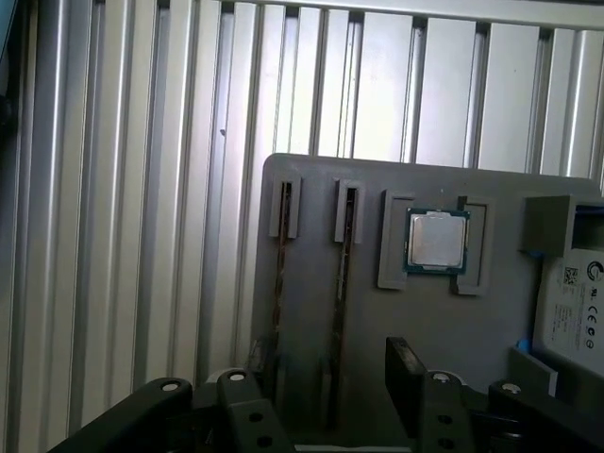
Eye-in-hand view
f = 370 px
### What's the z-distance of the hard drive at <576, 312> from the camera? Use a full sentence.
Along the camera's viewing axis, the hard drive at <576, 312> is 19.1 cm out.

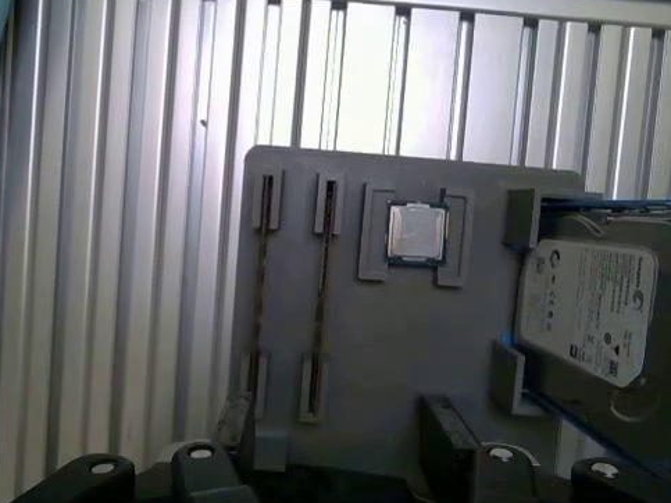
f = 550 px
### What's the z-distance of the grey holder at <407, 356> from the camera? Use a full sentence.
Along the camera's viewing axis, the grey holder at <407, 356> is 34.0 cm out.

